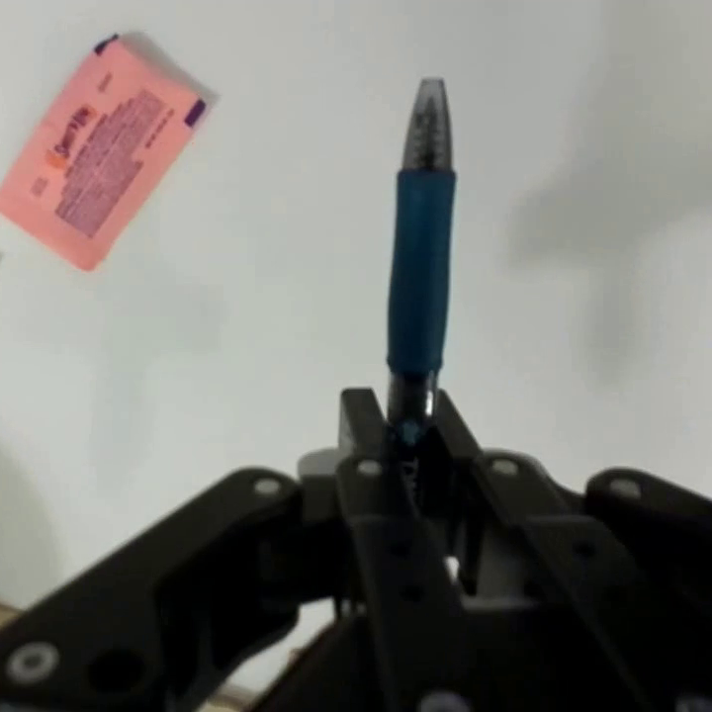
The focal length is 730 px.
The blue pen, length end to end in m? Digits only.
0.073
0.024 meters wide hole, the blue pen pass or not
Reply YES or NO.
YES
